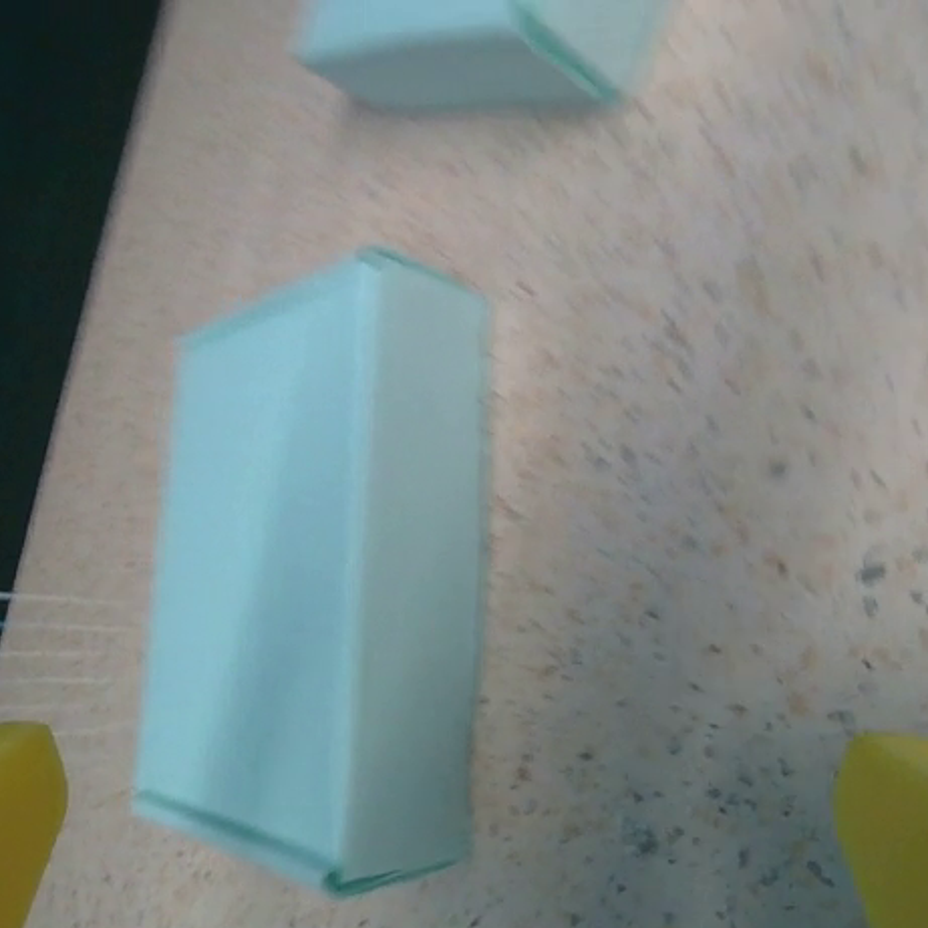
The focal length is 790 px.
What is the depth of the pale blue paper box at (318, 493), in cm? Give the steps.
Actual size ≈ 14.9 cm
Opposite edges: (298, 878), (331, 269)
Size in the image = √((331 − 298)² + (878 − 269)²) = 610 px
Distance from the camera = focal length × actual size ÷ size in the image = 790 × 14.9 ÷ 610 = 19.3 cm
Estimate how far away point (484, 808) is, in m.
0.195
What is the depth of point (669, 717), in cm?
16.4
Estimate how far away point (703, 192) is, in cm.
17.9
